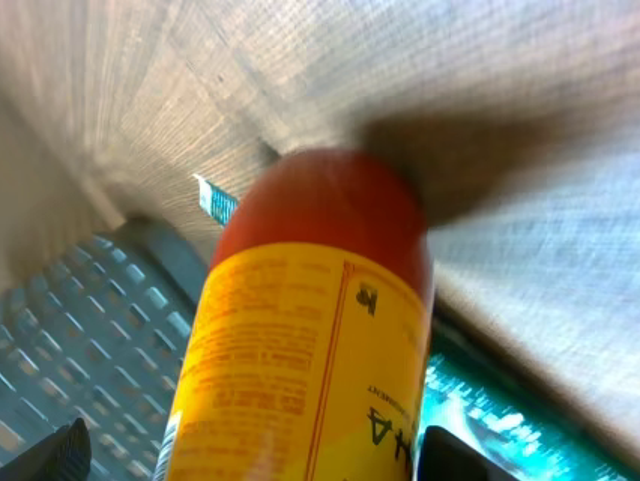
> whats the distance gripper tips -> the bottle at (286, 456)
1.3 centimetres.
